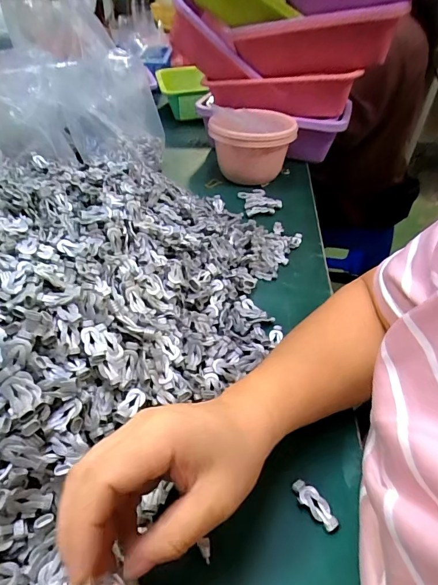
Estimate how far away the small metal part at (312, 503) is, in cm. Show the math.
Opposite edges: (293, 482), (338, 528)
Physical size ~ 4.5 cm
Size in the image = sqrt((338 - 293)**2 + (528 - 482)**2) = 64 px
Focal length ~ 390 px
Depth = focal length * physical size / size in the image = 390 * 4.5 / 64 = 27.4 cm
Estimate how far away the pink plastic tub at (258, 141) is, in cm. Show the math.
Opposite edges: (208, 131), (298, 131)
Physical size ~ 15.3 cm
Size in the image = 298 - 208 = 90 px
Depth = focal length * physical size / size in the image = 390 * 15.3 / 90 = 66.3 cm
